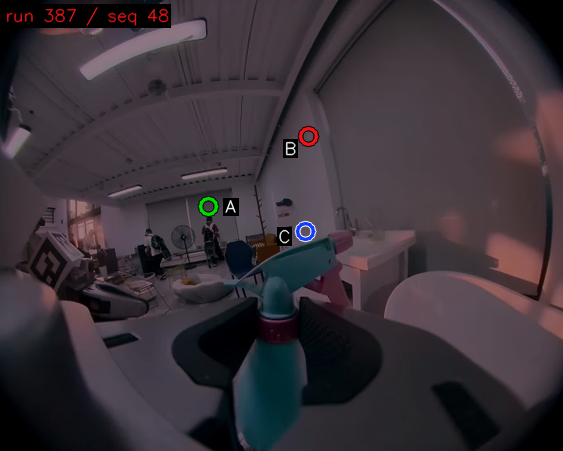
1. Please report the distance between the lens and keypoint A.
462 cm.
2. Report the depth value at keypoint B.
157 cm.
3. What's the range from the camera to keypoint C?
209 cm.
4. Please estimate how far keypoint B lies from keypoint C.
128 cm.
